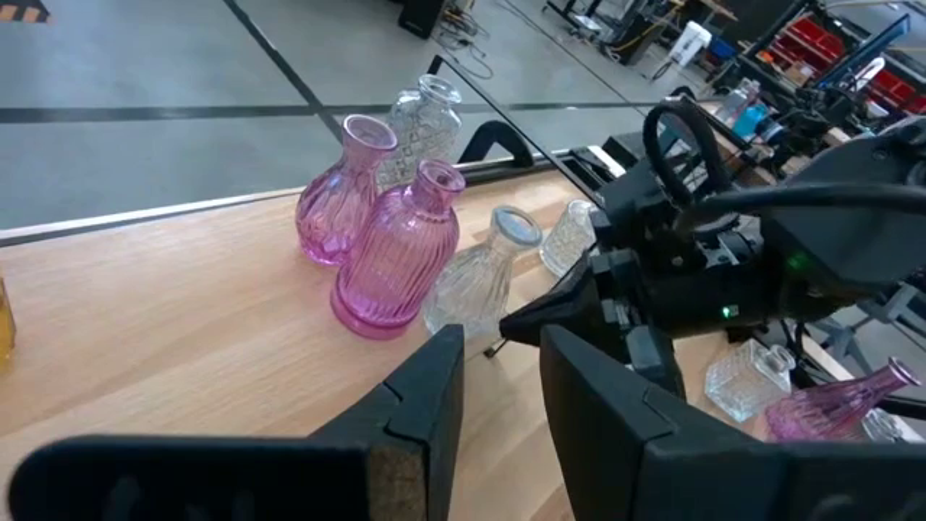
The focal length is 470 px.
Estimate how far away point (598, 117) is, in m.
3.949
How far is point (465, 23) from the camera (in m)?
3.998
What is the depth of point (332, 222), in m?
0.319
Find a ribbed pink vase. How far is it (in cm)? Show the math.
Pixel: (410, 233)
Edges: (363, 228), (440, 268)
Size in pixels = sqrt((440 - 363)^2 + (268 - 228)^2) = 87 px
Real size: about 5.8 cm
Distance from the camera = focal length * real size / size in pixels = 470 * 5.8 / 87 = 31.3 cm
